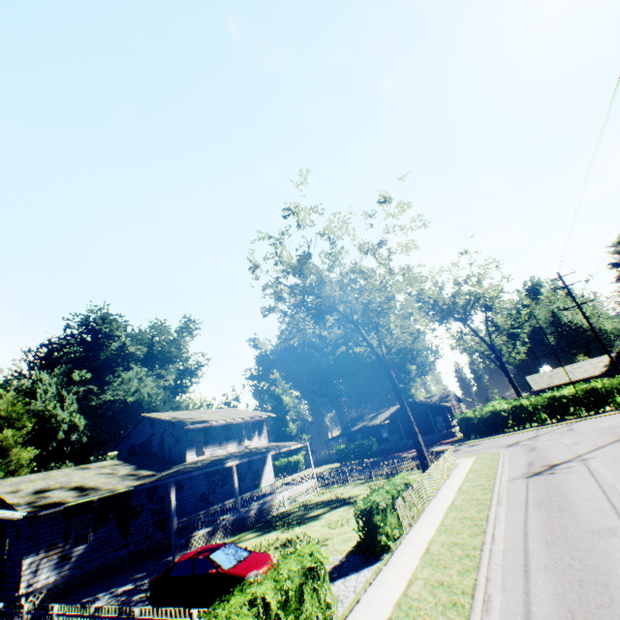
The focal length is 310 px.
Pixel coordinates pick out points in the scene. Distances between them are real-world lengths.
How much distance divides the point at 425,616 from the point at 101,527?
2020 centimetres

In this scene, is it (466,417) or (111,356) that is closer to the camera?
(466,417)

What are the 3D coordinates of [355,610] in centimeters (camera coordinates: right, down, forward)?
(120, 803, 827)

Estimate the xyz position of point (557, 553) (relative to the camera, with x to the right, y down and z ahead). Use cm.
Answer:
(694, 683, 869)

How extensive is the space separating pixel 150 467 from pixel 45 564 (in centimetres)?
787

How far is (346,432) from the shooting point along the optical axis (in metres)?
59.6

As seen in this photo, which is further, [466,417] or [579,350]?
[579,350]

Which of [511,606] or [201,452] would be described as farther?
[201,452]

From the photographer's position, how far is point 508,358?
65375 millimetres

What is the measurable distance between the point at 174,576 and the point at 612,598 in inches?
506

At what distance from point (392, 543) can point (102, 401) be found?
39.4m

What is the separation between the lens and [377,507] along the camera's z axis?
12.1 meters

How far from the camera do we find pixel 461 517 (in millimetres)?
12914

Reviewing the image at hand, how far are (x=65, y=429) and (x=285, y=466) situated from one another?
31425 millimetres

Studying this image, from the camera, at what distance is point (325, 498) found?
24.9 metres

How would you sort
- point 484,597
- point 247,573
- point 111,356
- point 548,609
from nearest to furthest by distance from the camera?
point 548,609 < point 484,597 < point 247,573 < point 111,356

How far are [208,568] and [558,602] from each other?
408 inches

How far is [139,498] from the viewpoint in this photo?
21.2m

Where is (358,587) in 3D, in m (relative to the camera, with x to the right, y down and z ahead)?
(1.52, 8.62, 9.62)

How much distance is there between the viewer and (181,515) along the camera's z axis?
2302cm

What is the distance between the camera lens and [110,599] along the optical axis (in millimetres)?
14375

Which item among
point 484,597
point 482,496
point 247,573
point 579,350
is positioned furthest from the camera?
point 579,350

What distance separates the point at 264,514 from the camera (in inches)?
971
